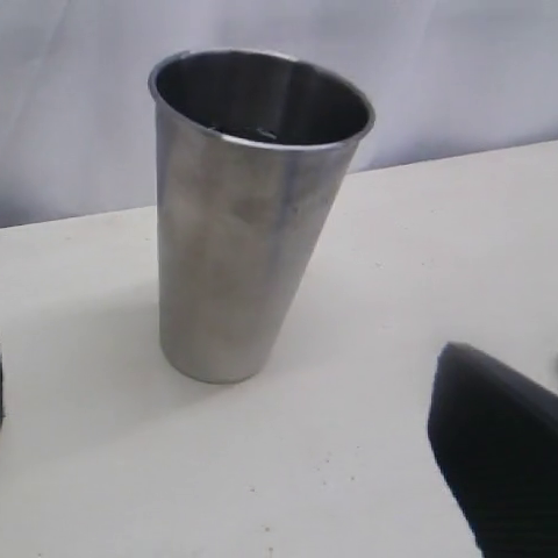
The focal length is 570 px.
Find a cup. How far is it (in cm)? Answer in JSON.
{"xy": [244, 209], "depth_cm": 21.5}
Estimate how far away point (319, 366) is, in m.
0.322
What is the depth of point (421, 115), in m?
0.488
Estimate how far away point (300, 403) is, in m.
0.300
